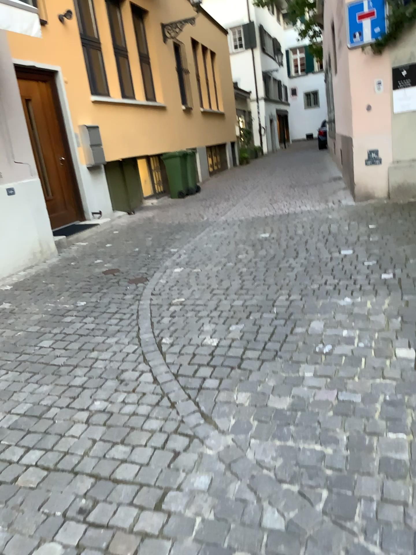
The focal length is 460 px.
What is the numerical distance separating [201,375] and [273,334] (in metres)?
0.62

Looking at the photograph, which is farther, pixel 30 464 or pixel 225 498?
pixel 30 464

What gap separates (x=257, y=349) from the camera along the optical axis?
2871mm

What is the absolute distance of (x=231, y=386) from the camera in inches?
99.2

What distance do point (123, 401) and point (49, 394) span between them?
0.47 meters

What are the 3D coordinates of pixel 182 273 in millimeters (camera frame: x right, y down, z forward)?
(-248, 17, 4566)

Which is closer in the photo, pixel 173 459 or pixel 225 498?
pixel 225 498

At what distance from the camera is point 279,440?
2.04 metres

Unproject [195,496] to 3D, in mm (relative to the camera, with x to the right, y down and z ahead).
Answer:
(-47, 871, 1784)

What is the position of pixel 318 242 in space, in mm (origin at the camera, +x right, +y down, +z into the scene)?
(1186, -304, 4902)

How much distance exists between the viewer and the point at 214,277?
14.1ft

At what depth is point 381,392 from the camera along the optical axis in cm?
226

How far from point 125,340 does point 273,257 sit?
1.96 meters

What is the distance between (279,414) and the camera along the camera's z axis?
2.22 metres

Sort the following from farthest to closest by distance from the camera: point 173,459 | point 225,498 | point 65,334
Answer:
1. point 65,334
2. point 173,459
3. point 225,498

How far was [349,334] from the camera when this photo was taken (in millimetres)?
2877

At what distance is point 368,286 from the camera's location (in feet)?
11.6

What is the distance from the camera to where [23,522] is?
1746mm

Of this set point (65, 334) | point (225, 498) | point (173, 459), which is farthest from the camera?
point (65, 334)

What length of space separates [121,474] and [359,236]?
374cm

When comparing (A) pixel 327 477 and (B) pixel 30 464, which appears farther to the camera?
(B) pixel 30 464

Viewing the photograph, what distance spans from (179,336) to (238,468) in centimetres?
139

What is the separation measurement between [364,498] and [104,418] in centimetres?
129
